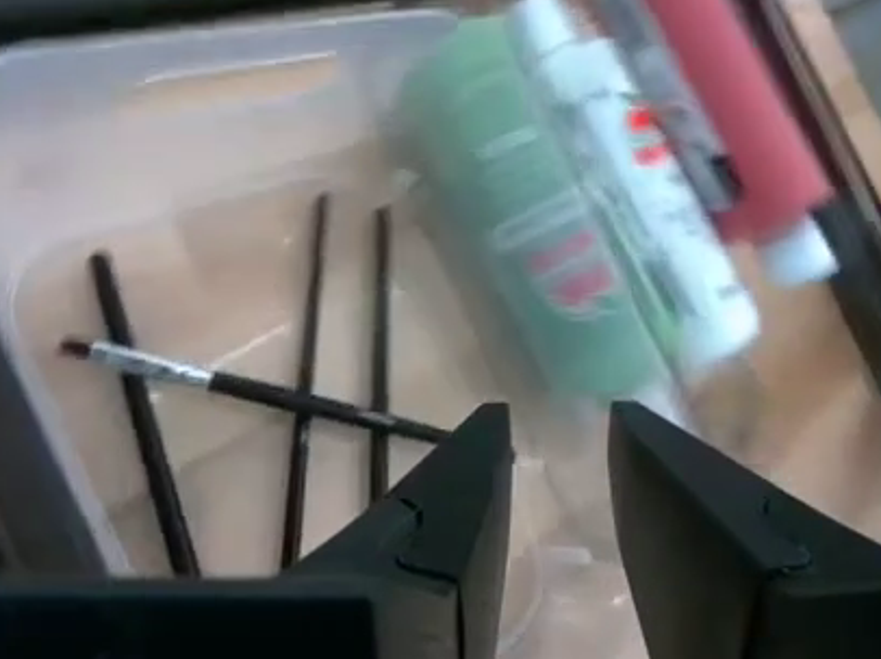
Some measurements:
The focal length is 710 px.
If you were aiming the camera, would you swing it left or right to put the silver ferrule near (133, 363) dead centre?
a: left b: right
a
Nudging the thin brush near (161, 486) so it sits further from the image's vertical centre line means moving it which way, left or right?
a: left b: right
a
